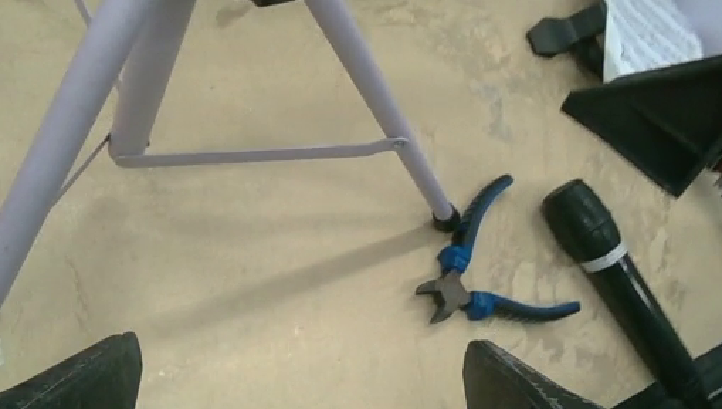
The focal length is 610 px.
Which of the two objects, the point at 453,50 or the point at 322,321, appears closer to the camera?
the point at 322,321

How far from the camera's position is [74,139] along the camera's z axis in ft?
0.597

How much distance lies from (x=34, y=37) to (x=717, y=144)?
15.21 inches

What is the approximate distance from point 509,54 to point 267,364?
375 millimetres

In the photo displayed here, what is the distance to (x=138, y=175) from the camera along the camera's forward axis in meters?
0.375

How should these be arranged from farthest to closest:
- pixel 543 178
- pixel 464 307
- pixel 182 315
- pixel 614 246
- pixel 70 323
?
pixel 543 178, pixel 614 246, pixel 464 307, pixel 182 315, pixel 70 323

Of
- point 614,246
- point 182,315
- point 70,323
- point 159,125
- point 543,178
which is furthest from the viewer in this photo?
point 543,178

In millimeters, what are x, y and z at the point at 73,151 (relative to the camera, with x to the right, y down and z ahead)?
(-88, -16, 183)

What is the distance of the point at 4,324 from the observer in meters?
0.310

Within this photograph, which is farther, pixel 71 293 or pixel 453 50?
pixel 453 50

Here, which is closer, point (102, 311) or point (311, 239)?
point (102, 311)

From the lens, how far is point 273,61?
455 mm

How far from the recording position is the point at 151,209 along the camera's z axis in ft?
1.215

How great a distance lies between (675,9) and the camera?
77.5 centimetres

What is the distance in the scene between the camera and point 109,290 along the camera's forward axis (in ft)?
1.120

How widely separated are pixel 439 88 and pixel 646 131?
22.7 centimetres

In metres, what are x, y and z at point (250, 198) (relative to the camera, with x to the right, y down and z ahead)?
(-0.074, -0.004, 0.406)

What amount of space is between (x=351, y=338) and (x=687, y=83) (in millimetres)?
241

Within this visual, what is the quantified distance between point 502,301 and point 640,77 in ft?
0.627

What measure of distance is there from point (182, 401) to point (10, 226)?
0.186 meters

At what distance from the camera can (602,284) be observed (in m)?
0.510

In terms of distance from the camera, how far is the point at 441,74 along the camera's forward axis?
21.02 inches

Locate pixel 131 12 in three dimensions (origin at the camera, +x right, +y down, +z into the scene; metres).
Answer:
(-0.065, -0.054, 0.173)
